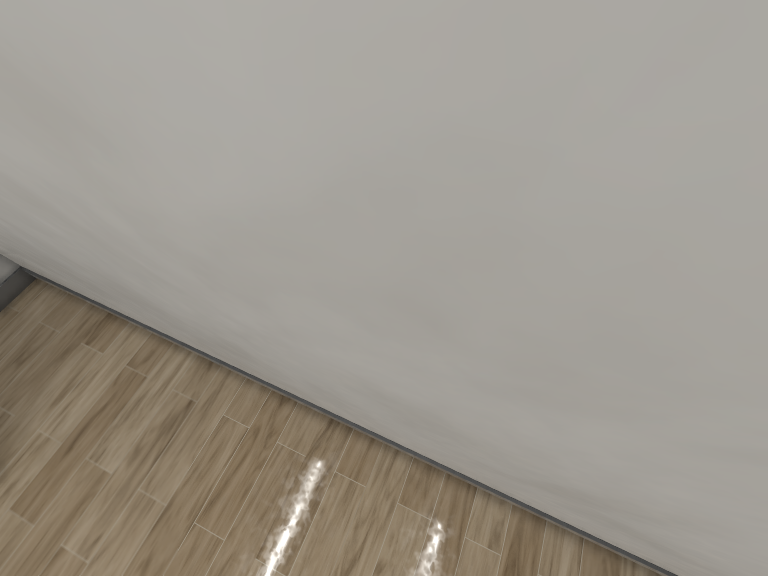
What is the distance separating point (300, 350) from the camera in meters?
0.549

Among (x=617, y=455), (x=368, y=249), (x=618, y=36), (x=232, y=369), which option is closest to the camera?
(x=618, y=36)

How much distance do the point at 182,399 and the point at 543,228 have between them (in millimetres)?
1467

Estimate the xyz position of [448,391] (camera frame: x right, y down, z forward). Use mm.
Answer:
(75, 120, 399)

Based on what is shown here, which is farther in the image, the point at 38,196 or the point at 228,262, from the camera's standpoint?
the point at 38,196

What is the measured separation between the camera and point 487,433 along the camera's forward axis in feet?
1.617

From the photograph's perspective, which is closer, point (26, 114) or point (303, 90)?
point (303, 90)

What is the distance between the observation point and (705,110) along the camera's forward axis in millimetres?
90

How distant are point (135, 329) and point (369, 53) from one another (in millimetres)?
1670

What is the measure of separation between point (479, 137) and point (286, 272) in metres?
0.219

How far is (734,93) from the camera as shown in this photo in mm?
85

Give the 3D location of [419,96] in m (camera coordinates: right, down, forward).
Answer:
(0.012, -0.066, 0.118)

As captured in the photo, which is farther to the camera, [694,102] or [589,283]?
[589,283]

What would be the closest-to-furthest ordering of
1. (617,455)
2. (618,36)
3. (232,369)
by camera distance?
(618,36)
(617,455)
(232,369)

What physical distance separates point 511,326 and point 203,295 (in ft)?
1.485

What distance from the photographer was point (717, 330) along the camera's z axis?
0.151 metres

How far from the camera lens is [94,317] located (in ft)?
4.718

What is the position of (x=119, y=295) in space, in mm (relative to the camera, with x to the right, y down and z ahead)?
(-709, 20, 919)

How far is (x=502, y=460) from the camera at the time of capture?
619 mm

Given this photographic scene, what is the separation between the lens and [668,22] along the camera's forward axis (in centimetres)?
7.9

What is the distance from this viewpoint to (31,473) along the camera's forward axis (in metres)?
1.160

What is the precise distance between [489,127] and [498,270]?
0.263 ft

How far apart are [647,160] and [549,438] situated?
1.208ft
